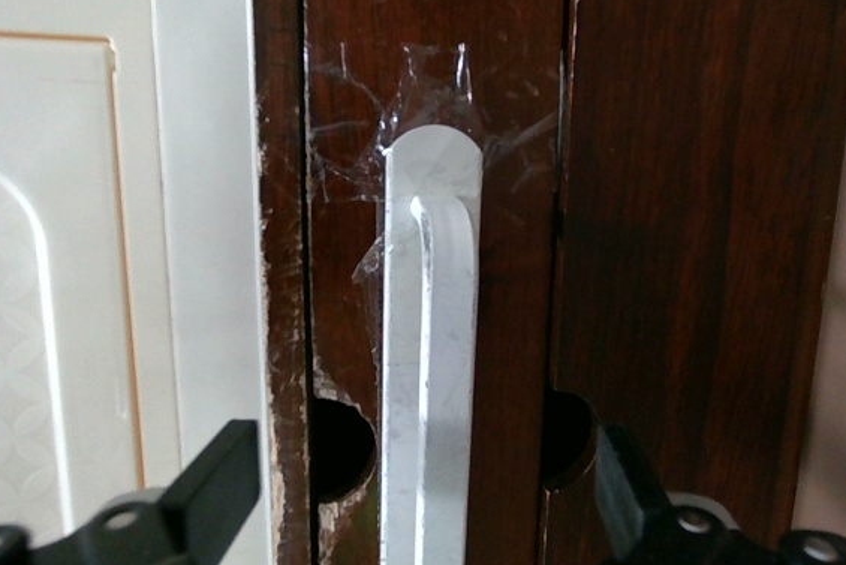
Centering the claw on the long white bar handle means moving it 0.2 cm right and 6.5 cm up.
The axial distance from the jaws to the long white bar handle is 2.2 cm.
